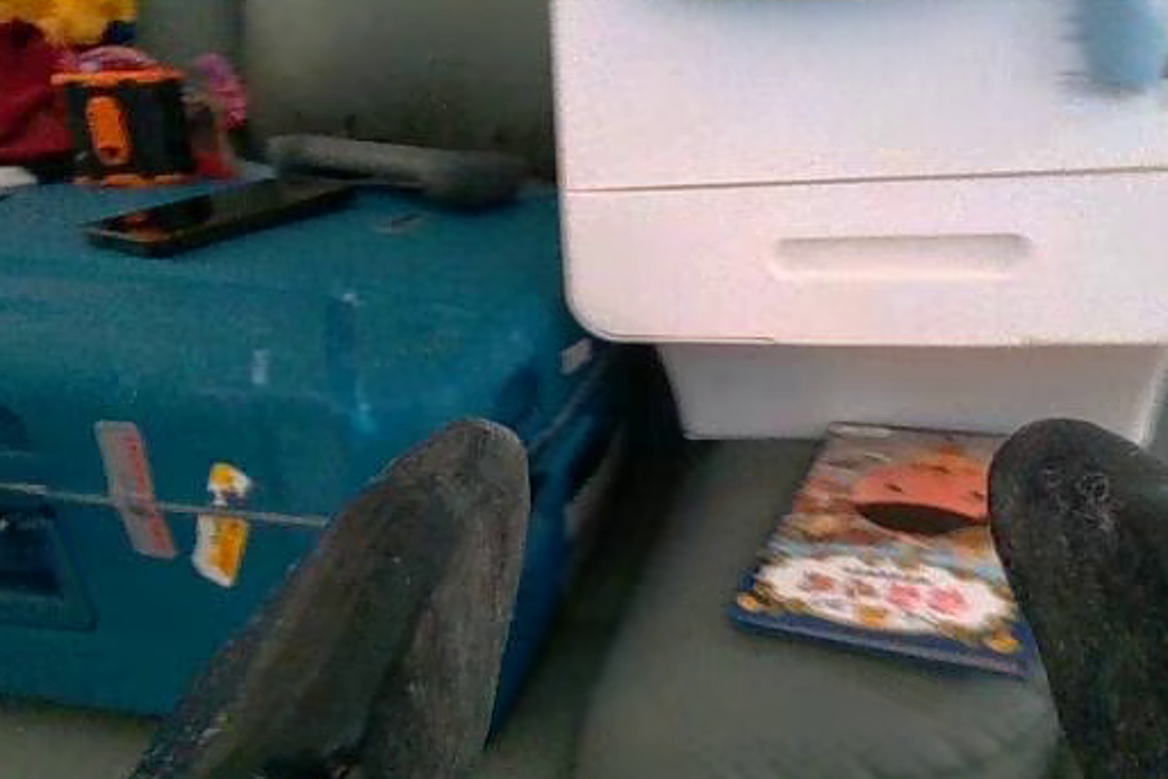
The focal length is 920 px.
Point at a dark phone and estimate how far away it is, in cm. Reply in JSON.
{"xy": [194, 222], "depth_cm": 57.0}
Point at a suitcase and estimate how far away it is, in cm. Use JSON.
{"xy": [169, 420], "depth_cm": 44.3}
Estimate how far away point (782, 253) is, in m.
0.495
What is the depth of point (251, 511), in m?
0.457
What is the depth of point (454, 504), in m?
0.079
